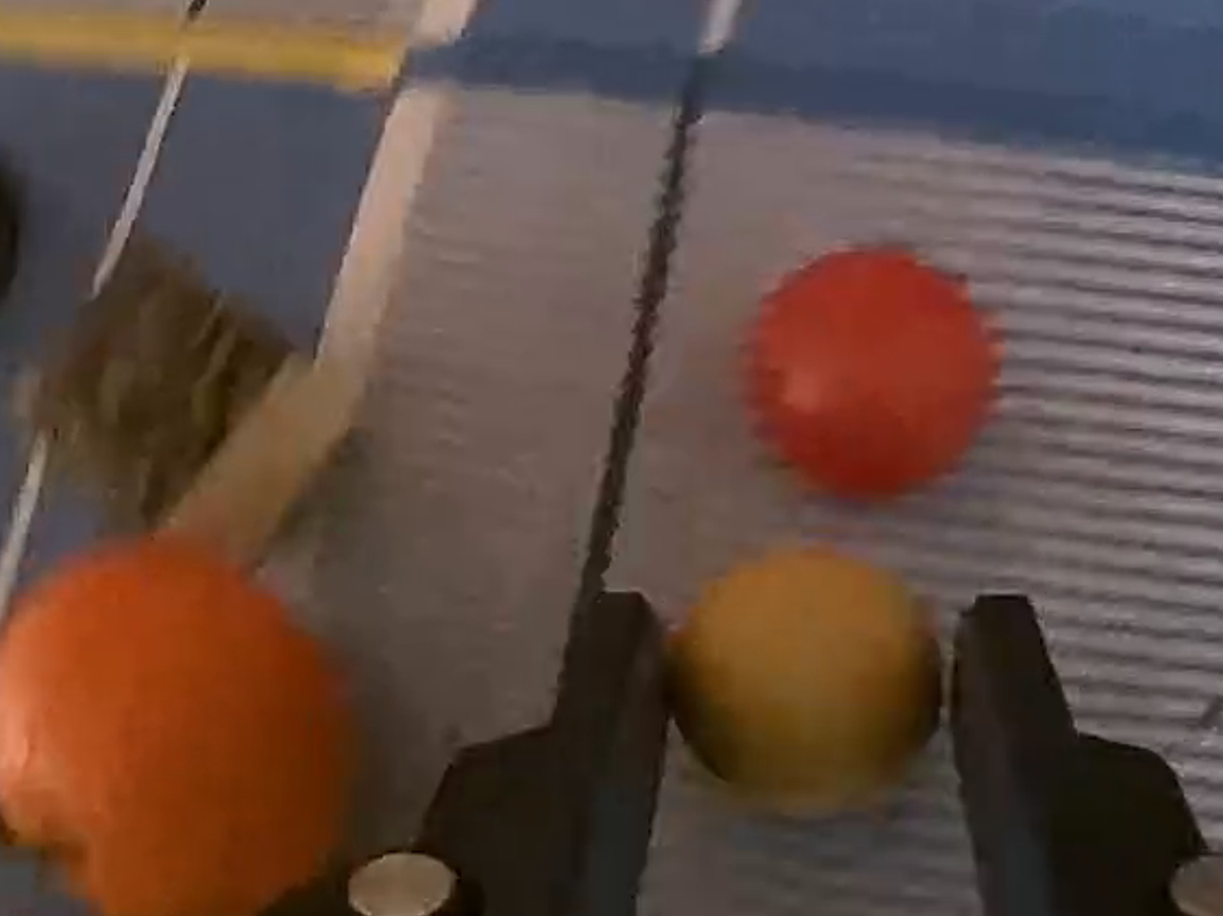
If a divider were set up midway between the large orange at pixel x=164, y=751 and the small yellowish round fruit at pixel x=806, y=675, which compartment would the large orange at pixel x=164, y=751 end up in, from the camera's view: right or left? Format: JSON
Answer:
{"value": "left"}
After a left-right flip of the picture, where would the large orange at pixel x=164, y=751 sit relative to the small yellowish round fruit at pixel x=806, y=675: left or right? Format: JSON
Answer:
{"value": "right"}
